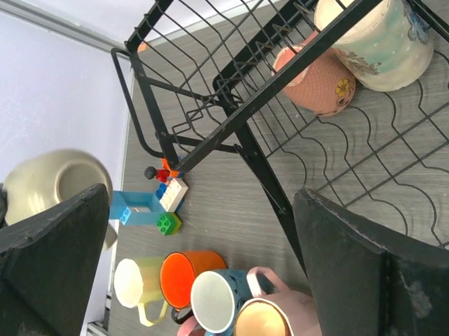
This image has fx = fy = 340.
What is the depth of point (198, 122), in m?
0.68
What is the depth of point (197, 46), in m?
0.72
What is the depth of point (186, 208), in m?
0.67
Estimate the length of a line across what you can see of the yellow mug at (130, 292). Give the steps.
Real size ≈ 8.6 cm
Opposite edges: (114, 294), (160, 290)
Size in the image = √((160 − 114)² + (294 − 290)²) = 46 px
